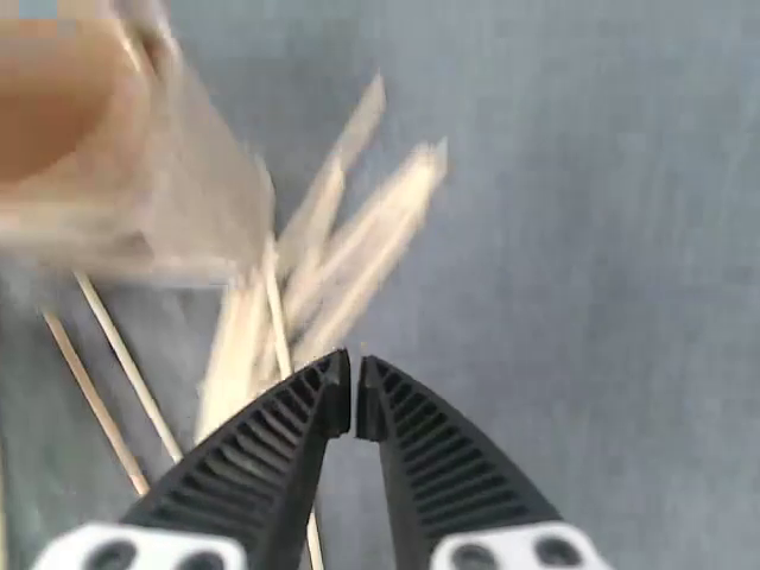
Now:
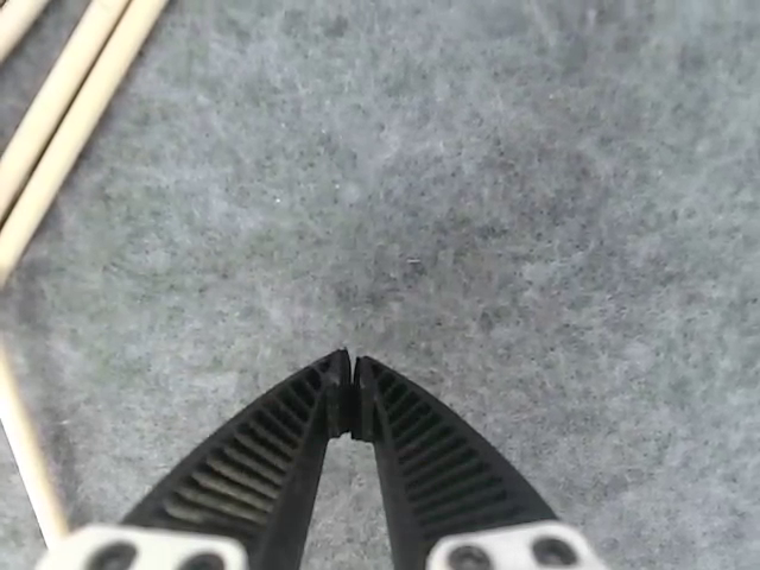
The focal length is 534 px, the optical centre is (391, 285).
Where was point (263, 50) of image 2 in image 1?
[409, 294]
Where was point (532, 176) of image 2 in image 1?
[528, 344]
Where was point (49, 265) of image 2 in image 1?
hidden
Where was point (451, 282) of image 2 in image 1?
[494, 393]
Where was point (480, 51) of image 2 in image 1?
[501, 292]
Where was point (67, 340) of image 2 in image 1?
hidden
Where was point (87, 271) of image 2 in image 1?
hidden
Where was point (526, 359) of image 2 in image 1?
[533, 431]
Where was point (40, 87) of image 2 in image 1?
[319, 312]
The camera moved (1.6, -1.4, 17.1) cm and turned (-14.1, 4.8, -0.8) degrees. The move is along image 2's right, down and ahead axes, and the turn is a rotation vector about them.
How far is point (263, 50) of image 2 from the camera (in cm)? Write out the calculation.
In image 1: (409, 294)
Lens distortion: small
Corrected for the turn = (409, 294) rotated by (14.1, -4.8, 0.8) degrees = (365, 160)
Parallax in y = 160 - 50 = 110 px
Pixels from centre = 160 - 285 = -125 px
Depth = (focal length * move down - pixels from centre * move ahead) / parallax = (534 * (-1.4) - (-125) * 17.1) / 110 = (-747.6 - (-2137.5)) / 110 = 1389.9 / 110 = 12.6 cm
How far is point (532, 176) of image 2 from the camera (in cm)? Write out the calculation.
In image 1: (528, 344)
Lens distortion: small
Corrected for the turn = (528, 344) rotated by (14.1, -4.8, 0.8) degrees = (481, 214)
Parallax in x = 481 - 532 = -51 px
Pixels from centre = 481 - 391 = 90 px
Depth = (focal length * move right - pixels from centre * move ahead) / parallax = (534 * 1.6 - 90 * 17.1) / (-51) = (854.4 - 1539) / (-51) = -684.6 / (-51) = 13.4 cm
